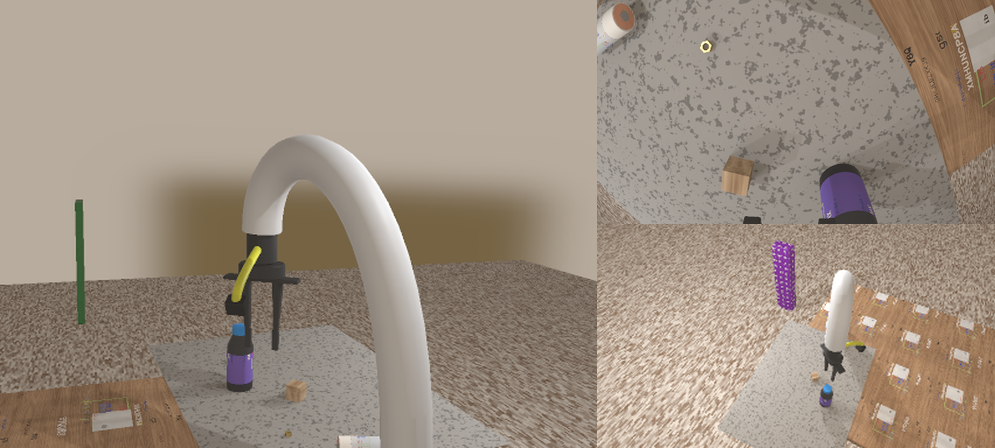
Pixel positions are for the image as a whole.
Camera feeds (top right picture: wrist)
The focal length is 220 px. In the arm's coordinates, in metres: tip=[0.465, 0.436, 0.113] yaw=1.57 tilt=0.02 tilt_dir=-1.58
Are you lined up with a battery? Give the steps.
Battery: at (608, 29)
Spot straight below the gripper: (793, 148)
Gap right in the picture ≈ -0.173 m
Gap up in the picture ≈ 0.132 m
Picture right, in the arm's axes = (cos(yaw), sin(yaw)) = (cos(1.57), sin(1.57)) = (0.001, 1.000)
Picture up, in the arm's axes = (-sin(yaw), cos(yaw)) = (-1.000, 0.001)
Move = gap right · picture right + gap up · picture up = -0.173 · (0.001, 1.000) + 0.132 · (-1.000, 0.001) = (-0.132, -0.173) m
New position = tip + move = (0.465, 0.436) + (-0.132, -0.173) = (0.333, 0.263) m
Distance to move = √((-0.132)² + (-0.173)²) = 0.218 m
Lined up (within 0.02 m)? 0.218 ≥ 0.02, so no
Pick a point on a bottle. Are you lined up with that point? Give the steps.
Bottle: at (852, 220)
Spot straight below the gripper: (793, 148)
Gap right in the picture ≈ 0.048 m
Gap up in the picture ≈ -0.016 m
Picture right, in the arm's axes = (cos(yaw), sin(yaw)) = (cos(1.57), sin(1.57)) = (0.001, 1.000)
Picture up, in the arm's axes = (-sin(yaw), cos(yaw)) = (-1.000, 0.001)
Move = gap right · picture right + gap up · picture up = 0.048 · (0.001, 1.000) + (-0.016) · (-1.000, 0.001) = (0.016, 0.048) m
New position = tip + move = (0.465, 0.436) + (0.016, 0.048) = (0.481, 0.484) m
Distance to move = √(0.016² + 0.048²) = 0.051 m
Lined up (within 0.02 m)? 0.051 ≥ 0.02, so no
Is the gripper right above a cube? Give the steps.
Cube: at (737, 176)
Spot straight below the gripper: (793, 148)
Gap right in the picture ≈ -0.052 m
Gap up in the picture ≈ -0.016 m
Picture right, in the arm's axes = (cos(yaw), sin(yaw)) = (cos(1.57), sin(1.57)) = (0.001, 1.000)
Picture up, in the arm's axes = (-sin(yaw), cos(yaw)) = (-1.000, 0.001)
Move = gap right · picture right + gap up · picture up = -0.052 · (0.001, 1.000) + (-0.016) · (-1.000, 0.001) = (0.016, -0.052) m
New position = tip + move = (0.465, 0.436) + (0.016, -0.052) = (0.481, 0.384) m
Distance to move = √(0.016² + (-0.052)²) = 0.054 m
Lined up (within 0.02 m)? 0.054 ≥ 0.02, so no
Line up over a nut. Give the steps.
Nut: at (710, 46)
Spot straight below the gripper: (793, 148)
Gap right in the picture ≈ -0.075 m
Gap up in the picture ≈ 0.101 m
Picture right, in the arm's axes = (cos(yaw), sin(yaw)) = (cos(1.57), sin(1.57)) = (0.001, 1.000)
Picture up, in the arm's axes = (-sin(yaw), cos(yaw)) = (-1.000, 0.001)
Move = gap right · picture right + gap up · picture up = -0.075 · (0.001, 1.000) + 0.101 · (-1.000, 0.001) = (-0.101, -0.075) m
New position = tip + move = (0.465, 0.436) + (-0.101, -0.075) = (0.364, 0.361) m
Distance to move = √((-0.101)² + (-0.075)²) = 0.126 m
Lined up before moving (within 0.02 m)? 0.126 ≥ 0.02, so no
